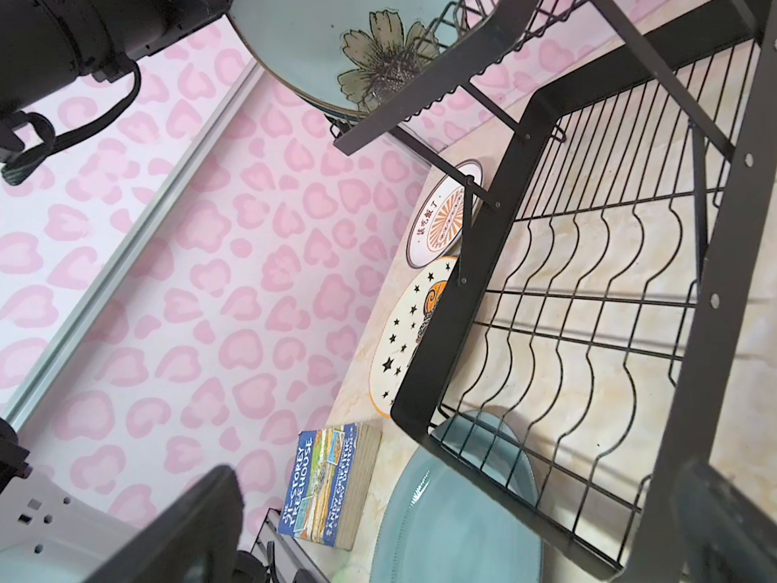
To grab the dish rack at (582, 337), do I steer left or right? right
how far forward along the tool axis is the dish rack at (582, 337) relative to the finger tips
I need it in metres. Digits only. 0.251
In the approach direction, what's the distance between the fingertips and the pale blue plate at (454, 573) (metres)? Digits only. 0.153
From the jaws, how far left or right is the pale blue plate at (454, 573) (metres)? Digits only. Use signs: + is right. +0.004
